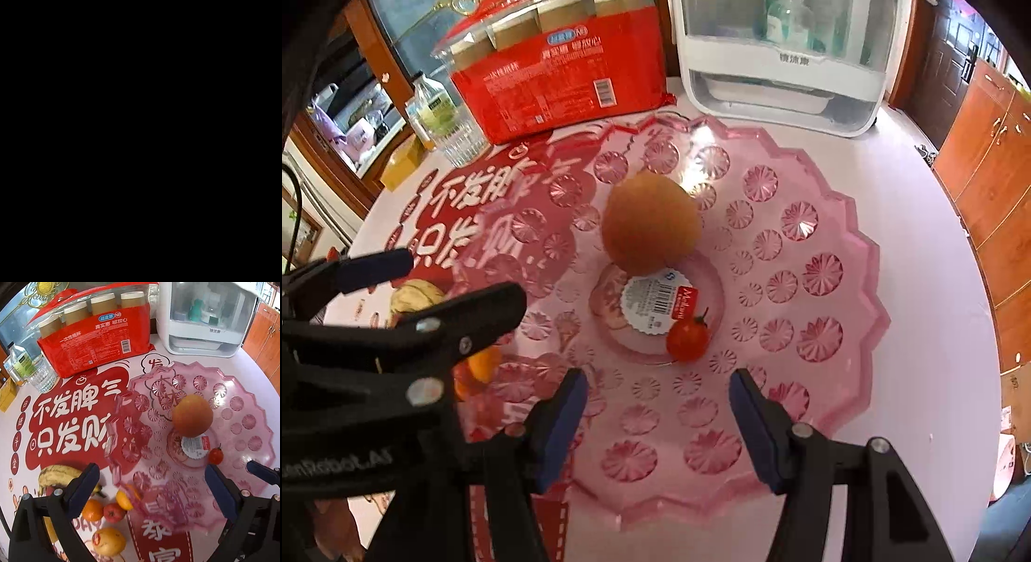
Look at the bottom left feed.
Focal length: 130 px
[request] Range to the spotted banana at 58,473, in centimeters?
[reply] 18.6 centimeters
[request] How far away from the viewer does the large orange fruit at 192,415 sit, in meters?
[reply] 0.188 meters
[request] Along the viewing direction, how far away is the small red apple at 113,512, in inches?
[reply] 6.3 inches
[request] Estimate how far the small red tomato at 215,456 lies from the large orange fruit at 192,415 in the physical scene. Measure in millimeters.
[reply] 79 millimeters
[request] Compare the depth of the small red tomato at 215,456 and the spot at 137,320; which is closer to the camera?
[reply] the small red tomato at 215,456
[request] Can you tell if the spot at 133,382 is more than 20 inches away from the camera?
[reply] no
